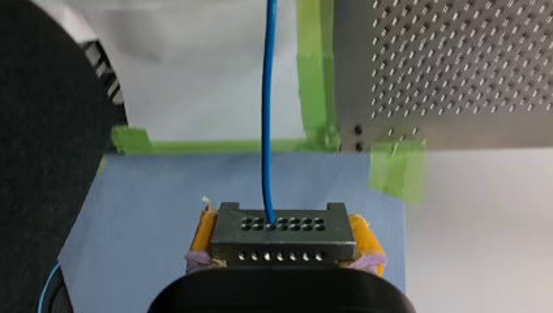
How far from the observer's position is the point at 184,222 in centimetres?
69.5

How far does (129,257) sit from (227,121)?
348 millimetres

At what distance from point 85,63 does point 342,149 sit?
1.190 ft

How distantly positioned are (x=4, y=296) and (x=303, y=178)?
0.434 meters

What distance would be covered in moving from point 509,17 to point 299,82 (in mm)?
225

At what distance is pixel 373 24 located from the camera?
413 millimetres

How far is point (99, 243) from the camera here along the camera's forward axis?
0.703 metres

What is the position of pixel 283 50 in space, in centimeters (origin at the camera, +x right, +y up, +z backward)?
(0.6, 13.4, -44.7)

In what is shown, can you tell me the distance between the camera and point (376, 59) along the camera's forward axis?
1.445 feet

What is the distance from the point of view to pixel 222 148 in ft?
1.890

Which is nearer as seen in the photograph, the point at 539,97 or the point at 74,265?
the point at 539,97

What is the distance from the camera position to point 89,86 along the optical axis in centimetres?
53.8

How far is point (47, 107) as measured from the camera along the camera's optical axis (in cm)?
47.6

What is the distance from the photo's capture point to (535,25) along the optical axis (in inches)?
15.35

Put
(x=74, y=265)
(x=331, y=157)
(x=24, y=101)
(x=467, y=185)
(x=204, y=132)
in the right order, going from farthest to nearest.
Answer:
(x=467, y=185)
(x=74, y=265)
(x=331, y=157)
(x=204, y=132)
(x=24, y=101)

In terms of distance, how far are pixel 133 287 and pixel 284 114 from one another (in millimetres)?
458

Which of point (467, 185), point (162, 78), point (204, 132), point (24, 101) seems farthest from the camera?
point (467, 185)

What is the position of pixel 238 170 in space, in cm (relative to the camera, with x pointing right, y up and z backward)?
(-6.7, -0.4, -66.0)

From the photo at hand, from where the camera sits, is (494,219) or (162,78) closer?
(162,78)

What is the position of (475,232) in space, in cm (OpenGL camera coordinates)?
(40.3, -13.3, -80.5)

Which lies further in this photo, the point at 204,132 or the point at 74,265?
the point at 74,265

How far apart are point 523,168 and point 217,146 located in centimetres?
57.2

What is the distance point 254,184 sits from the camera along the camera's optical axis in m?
0.668
